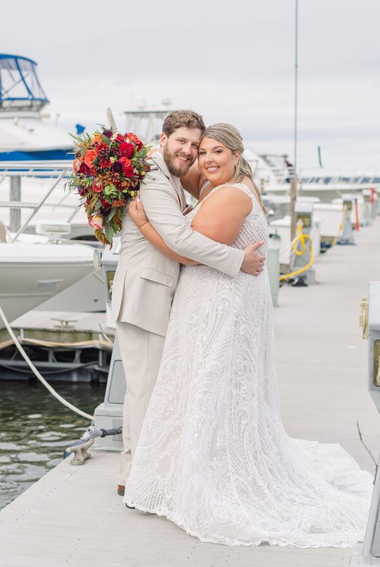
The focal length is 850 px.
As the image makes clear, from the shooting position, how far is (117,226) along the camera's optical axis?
13.1ft

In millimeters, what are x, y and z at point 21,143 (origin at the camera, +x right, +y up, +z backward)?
(-3933, 3262, -19815)

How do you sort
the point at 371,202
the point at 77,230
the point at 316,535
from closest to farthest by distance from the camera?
1. the point at 316,535
2. the point at 77,230
3. the point at 371,202

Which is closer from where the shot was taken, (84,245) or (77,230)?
(84,245)

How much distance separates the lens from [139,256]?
3.95 meters

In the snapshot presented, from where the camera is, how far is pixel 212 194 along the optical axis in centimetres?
387

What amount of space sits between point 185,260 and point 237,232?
273mm

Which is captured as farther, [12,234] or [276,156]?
[276,156]

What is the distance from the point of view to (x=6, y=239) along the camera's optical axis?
9.91 meters

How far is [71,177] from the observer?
391cm

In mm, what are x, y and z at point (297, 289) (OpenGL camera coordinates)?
(1637, -92, -13036)

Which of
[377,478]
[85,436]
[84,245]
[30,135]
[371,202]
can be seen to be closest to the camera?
[377,478]

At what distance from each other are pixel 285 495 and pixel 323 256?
14.2 m

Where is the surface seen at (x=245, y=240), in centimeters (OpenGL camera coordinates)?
(26, 20, -398)

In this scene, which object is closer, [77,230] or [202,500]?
[202,500]

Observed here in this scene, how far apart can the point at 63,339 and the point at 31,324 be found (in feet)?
1.99

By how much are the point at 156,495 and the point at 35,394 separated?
6.28 meters

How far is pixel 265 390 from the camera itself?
409 centimetres

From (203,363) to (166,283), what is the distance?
41cm

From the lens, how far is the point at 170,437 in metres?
3.89

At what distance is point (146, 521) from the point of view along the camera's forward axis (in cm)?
391

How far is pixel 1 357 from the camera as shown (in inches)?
420

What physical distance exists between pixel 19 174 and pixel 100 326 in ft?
6.41
